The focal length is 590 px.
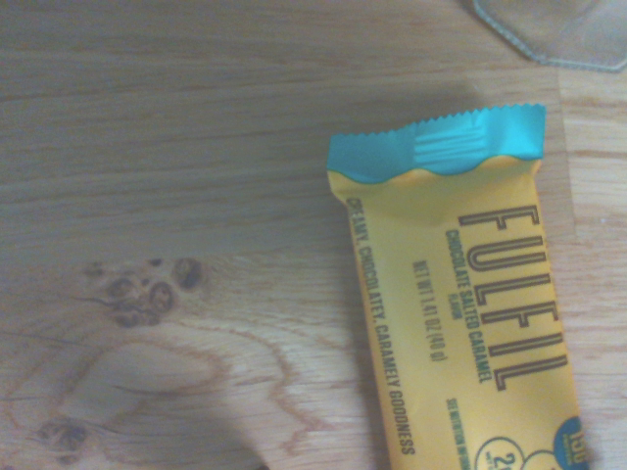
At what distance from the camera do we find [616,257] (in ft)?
0.549

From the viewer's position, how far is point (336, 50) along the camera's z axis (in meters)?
0.169

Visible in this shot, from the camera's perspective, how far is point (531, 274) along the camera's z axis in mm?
146

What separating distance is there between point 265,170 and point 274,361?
0.170 ft

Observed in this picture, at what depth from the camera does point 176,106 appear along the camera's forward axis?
0.539 ft

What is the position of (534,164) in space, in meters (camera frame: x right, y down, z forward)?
(0.055, -0.018, 0.149)

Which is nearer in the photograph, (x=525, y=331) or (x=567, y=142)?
(x=525, y=331)

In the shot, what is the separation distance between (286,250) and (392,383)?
45mm

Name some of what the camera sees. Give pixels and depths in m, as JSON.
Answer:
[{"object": "teal-and-yellow foil-wrapped protein bar", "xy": [460, 294], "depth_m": 0.144}]

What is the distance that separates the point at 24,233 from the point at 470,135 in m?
0.118

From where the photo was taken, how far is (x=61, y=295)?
0.509 feet

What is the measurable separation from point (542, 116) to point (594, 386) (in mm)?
75

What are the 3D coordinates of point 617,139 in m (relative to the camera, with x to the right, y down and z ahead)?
(0.087, -0.028, 0.171)

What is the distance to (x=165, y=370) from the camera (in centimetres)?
15.4

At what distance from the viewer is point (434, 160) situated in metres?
0.151

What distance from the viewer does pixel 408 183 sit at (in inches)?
5.93
